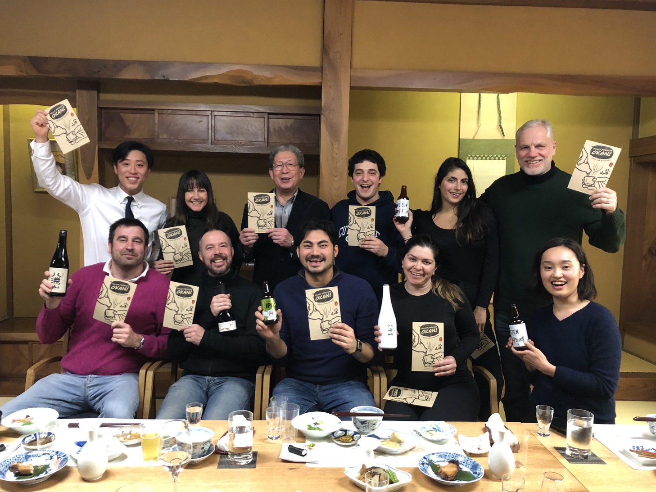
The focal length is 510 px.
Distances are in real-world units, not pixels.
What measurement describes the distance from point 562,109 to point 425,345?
12.6 feet

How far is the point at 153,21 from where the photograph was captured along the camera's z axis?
143 inches

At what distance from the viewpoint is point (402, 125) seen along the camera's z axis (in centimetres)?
506

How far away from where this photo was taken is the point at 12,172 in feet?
17.0

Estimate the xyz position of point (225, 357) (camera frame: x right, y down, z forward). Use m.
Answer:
(-0.55, 0.60, 2.71)

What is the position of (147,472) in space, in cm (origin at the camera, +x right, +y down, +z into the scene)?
(-55, 69, 154)

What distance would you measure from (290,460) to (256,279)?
173 cm

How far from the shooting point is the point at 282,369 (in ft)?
10.8

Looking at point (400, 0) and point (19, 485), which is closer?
point (19, 485)

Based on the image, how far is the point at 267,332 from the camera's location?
240cm

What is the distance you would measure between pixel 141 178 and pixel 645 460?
2.91 metres

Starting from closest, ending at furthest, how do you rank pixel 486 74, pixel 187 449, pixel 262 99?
pixel 187 449 < pixel 486 74 < pixel 262 99

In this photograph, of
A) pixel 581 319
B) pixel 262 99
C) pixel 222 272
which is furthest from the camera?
pixel 262 99

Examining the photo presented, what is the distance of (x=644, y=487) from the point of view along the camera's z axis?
1523 mm

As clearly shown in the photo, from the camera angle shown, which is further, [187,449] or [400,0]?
[400,0]

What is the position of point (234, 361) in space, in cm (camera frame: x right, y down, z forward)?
(-50, 62, 271)

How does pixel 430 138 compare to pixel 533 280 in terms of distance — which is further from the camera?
pixel 430 138

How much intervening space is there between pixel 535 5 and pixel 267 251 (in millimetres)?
2625

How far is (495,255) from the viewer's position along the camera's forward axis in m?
2.99

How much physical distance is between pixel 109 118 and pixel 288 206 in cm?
201

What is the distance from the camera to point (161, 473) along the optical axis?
1535 millimetres

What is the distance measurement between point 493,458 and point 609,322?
1.01 m

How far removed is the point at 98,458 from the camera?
148 cm
